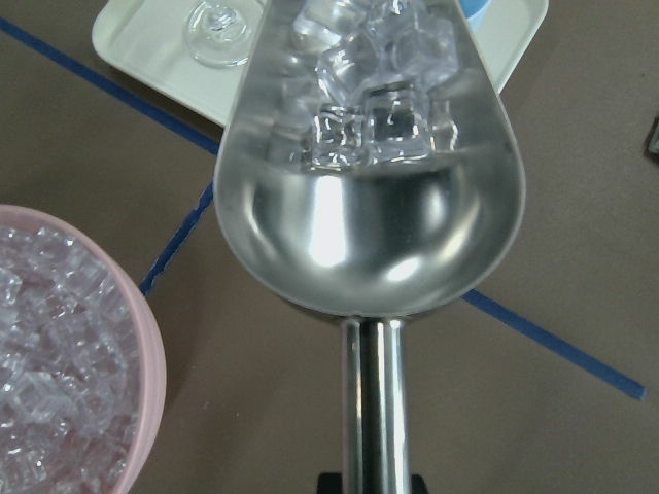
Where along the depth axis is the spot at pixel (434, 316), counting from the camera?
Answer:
0.324 m
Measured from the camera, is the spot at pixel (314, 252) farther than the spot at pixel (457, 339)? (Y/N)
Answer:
N
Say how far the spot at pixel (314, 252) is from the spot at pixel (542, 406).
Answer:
0.244 m
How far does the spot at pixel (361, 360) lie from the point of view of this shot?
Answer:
0.117 m
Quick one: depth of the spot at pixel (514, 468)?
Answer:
0.300 m
